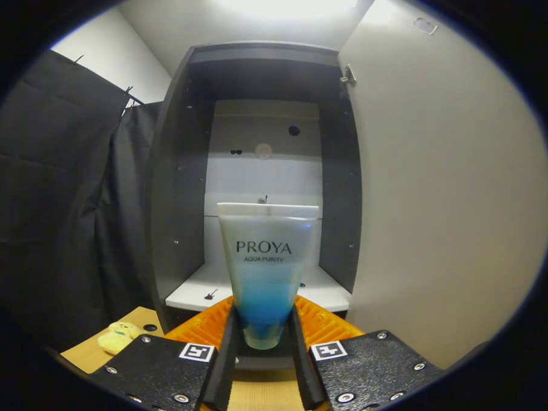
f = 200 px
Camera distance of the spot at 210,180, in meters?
Roughly 0.543 m.
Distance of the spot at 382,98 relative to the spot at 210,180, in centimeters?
Roughly 48.2 cm.
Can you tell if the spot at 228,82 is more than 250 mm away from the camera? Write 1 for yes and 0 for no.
1
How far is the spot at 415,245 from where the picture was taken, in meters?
Roughly 0.183 m.
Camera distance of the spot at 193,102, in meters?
Roughly 0.372 m.
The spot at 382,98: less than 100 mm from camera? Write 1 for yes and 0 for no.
0
